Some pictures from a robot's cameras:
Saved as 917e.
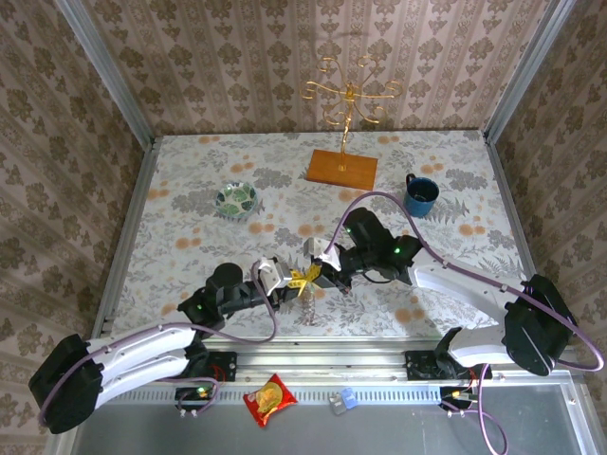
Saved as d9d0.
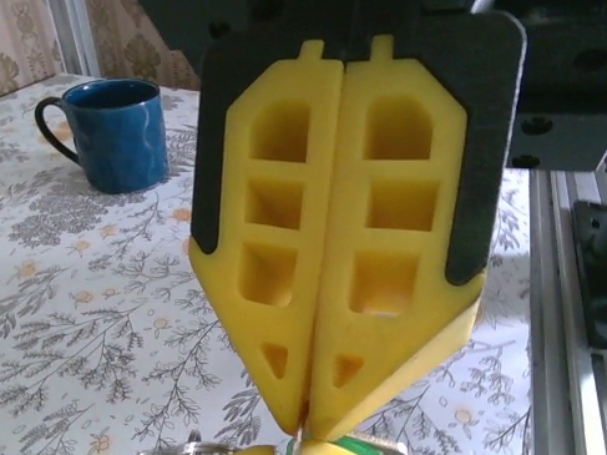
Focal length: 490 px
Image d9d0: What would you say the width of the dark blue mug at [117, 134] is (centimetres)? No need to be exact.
about 12 cm
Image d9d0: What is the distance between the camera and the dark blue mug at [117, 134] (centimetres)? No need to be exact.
about 43 cm
